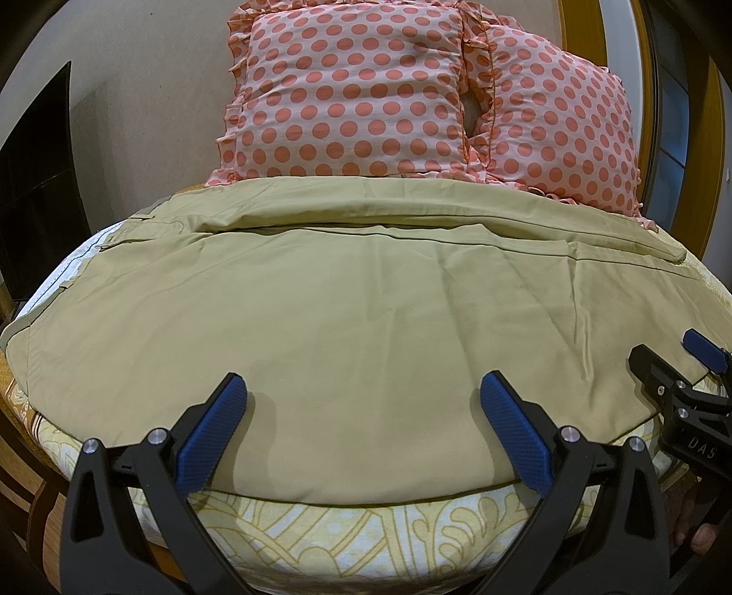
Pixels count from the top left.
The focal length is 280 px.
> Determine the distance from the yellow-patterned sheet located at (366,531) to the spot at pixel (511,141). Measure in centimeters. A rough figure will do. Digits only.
56
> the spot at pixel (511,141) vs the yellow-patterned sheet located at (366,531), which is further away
spot at pixel (511,141)
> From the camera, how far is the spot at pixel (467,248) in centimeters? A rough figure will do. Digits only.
21
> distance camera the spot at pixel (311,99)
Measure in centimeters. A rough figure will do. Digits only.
37
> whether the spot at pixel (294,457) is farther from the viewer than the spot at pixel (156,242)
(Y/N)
N
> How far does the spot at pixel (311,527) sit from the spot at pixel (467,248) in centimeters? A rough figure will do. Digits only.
21
